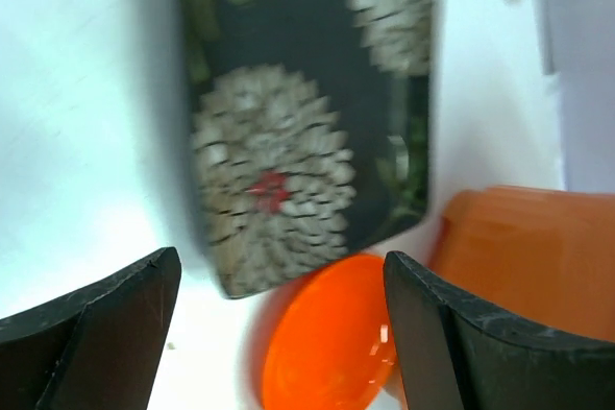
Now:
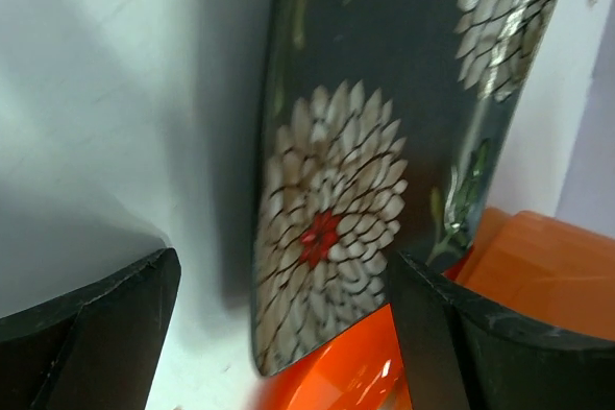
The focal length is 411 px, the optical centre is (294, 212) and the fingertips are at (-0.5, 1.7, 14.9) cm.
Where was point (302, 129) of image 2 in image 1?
[233, 98]
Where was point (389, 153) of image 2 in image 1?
[325, 124]
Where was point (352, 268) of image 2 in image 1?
[311, 224]
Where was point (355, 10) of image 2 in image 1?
[261, 12]
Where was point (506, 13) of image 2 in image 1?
[404, 7]
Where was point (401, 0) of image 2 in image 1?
[300, 3]
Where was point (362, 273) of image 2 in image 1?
[322, 229]
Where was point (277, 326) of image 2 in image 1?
[238, 259]
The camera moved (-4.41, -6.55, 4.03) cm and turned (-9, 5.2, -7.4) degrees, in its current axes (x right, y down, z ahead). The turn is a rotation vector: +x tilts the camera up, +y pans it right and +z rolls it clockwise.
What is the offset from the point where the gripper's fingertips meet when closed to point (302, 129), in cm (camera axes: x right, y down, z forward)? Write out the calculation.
In image 1: (233, 98)
Lens distortion: small
With the camera's turn undone = (233, 98) rotated by (9, -5.2, 7.4) degrees = (210, 12)
Shift in y = 12 - 129 = -117 px
Pixels from centre = 12 - 212 = -200 px
Depth = (focal length * move down - pixels from centre * move ahead) / shift = (411 * (-6.55) - (-200) * 4.03) / (-117) = (-2692.05 - (-806)) / (-117) = -1886.05 / (-117) = 16.1 cm
Right of the camera = (x - centre x) * depth / focal length = (302 - 294) * 16.1 / 411 = 0.3 cm
Down from the camera = (y - centre y) * depth / focal length = (129 - 212) * 16.1 / 411 = -3.3 cm
From the fingertips = (right, down, depth) - fingertips = (0.3, -3.3, 16.1) - (-0.5, 1.7, 14.9) = (0.8, -5.0, 1.2) cm
Is that point where the fingertips would close? no
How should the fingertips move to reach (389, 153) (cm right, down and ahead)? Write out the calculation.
In image 1: (325, 124)
Lens distortion: small
With the camera's turn undone = (325, 124) rotated by (9, -5.2, 7.4) degrees = (304, 57)
Shift in y = 57 - 153 = -96 px
Pixels from centre = 57 - 212 = -155 px
Depth = (focal length * move down - pixels from centre * move ahead) / shift = (411 * (-6.55) - (-155) * 4.03) / (-96) = (-2692.05 - (-624.65)) / (-96) = -2067.4 / (-96) = 21.5 cm
Right of the camera = (x - centre x) * depth / focal length = (389 - 294) * 21.5 / 411 = 5.0 cm
Down from the camera = (y - centre y) * depth / focal length = (153 - 212) * 21.5 / 411 = -3.1 cm
From the fingertips = (right, down, depth) - fingertips = (5.0, -3.1, 21.5) - (-0.5, 1.7, 14.9) = (5.5, -4.8, 6.6) cm
Is that point where the fingertips would close? no
